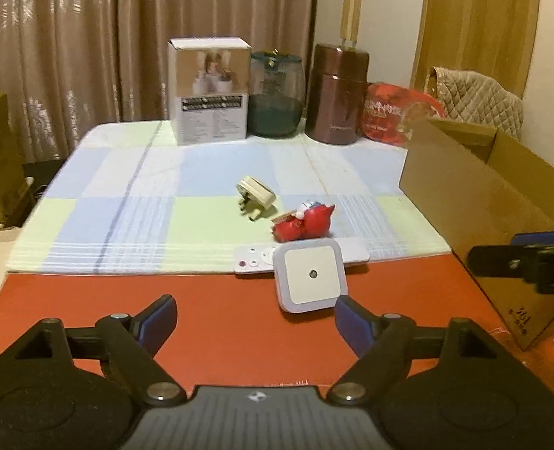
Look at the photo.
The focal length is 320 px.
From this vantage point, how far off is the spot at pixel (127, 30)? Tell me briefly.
About 1.035 m.

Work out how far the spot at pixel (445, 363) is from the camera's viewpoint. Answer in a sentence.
I'd say 0.065 m.

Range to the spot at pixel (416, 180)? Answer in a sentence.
It's about 0.450 m away.

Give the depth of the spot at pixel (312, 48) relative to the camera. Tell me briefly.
Around 1.312 m.

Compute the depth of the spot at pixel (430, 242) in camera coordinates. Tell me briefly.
Close to 0.393 m.

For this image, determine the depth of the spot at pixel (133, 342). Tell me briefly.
Roughly 0.078 m from the viewpoint.

